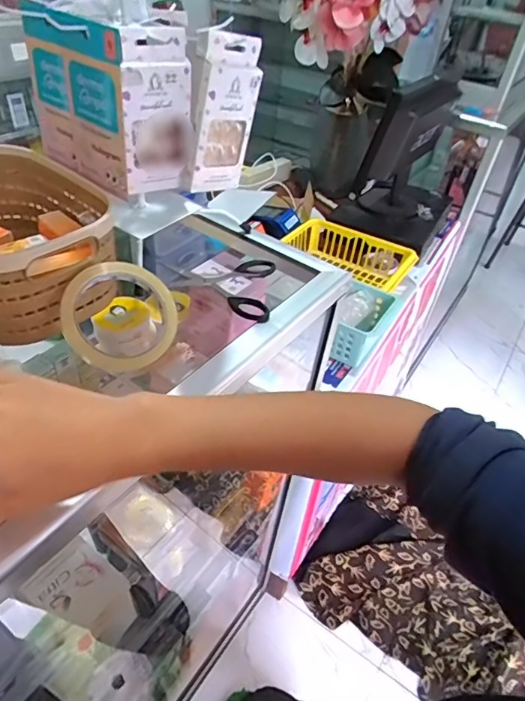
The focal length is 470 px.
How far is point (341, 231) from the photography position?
1027 millimetres

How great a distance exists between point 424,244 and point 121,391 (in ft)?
2.541

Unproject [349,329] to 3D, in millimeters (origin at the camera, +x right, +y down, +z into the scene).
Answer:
(138, -33, 745)

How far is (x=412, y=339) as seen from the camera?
134.3 cm

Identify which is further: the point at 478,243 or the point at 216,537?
the point at 478,243

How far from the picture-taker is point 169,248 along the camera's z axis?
0.782 metres

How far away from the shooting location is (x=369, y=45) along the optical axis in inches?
41.42

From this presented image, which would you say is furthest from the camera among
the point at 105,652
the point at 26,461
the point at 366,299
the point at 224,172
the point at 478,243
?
the point at 478,243

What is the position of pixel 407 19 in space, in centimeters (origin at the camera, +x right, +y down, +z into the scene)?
(32.2, -73.5, 104.8)

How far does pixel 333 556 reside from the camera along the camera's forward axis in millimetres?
1343

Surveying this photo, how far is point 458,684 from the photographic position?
1.147m

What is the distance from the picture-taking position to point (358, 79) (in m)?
1.131

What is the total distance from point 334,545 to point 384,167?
1.017 meters

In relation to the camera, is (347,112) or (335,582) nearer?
(347,112)

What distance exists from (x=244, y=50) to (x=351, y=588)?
1278mm

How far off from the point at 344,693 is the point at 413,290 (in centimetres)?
101.7

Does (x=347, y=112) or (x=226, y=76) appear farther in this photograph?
(x=347, y=112)

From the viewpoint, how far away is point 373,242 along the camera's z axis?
0.980 meters

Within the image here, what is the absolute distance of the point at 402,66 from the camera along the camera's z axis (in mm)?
1299

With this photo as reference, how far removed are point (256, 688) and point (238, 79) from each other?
123.4 centimetres

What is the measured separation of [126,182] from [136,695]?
1116mm

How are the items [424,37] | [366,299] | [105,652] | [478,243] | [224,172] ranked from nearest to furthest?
[224,172], [366,299], [105,652], [424,37], [478,243]

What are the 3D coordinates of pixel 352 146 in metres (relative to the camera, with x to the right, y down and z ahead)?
(0.238, -0.536, 1.242)
